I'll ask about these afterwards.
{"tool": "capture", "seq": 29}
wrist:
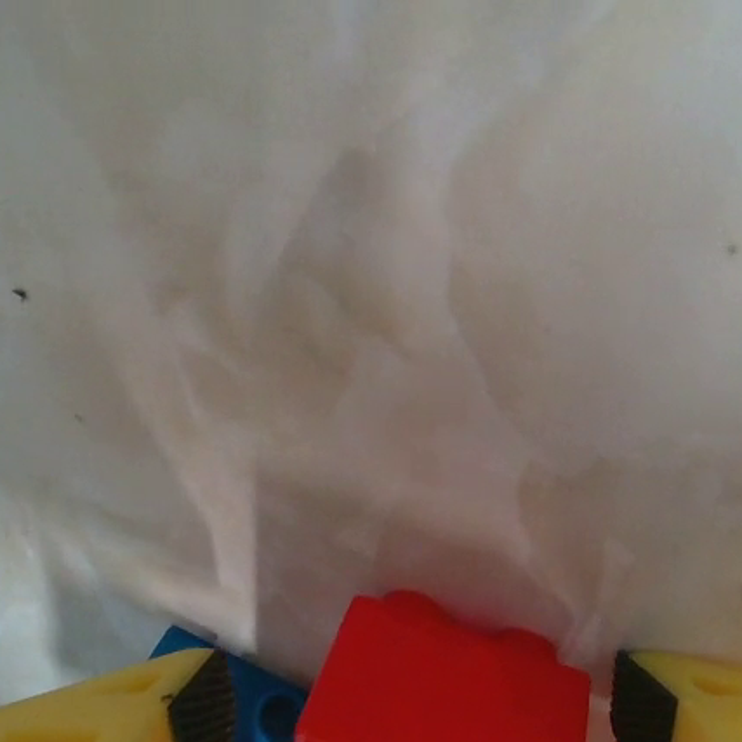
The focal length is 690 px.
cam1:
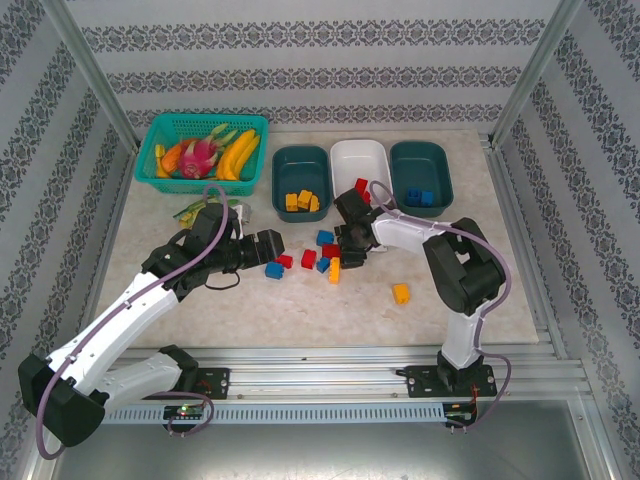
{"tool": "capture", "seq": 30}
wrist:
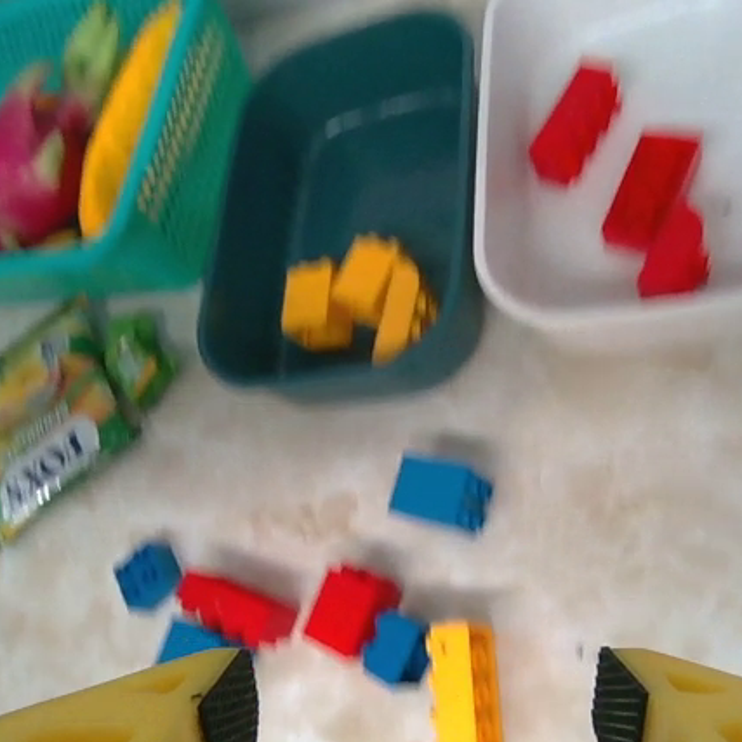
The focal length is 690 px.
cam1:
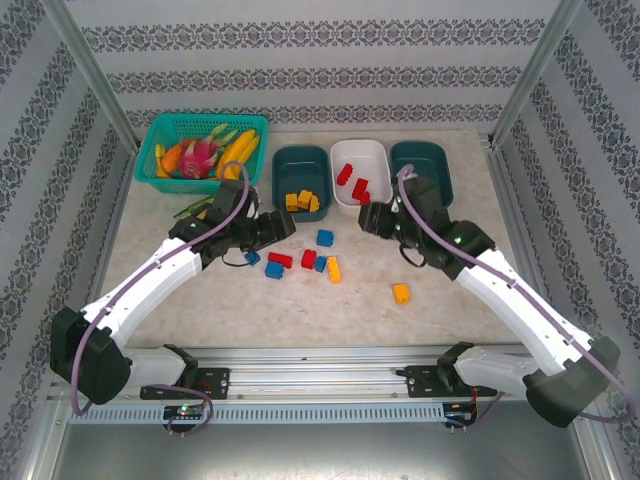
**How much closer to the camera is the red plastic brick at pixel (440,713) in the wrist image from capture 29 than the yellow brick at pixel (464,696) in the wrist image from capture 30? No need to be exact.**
0.23 metres

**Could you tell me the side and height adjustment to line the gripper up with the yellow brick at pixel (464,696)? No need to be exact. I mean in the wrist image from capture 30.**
right 0.02 metres / down 0.17 metres

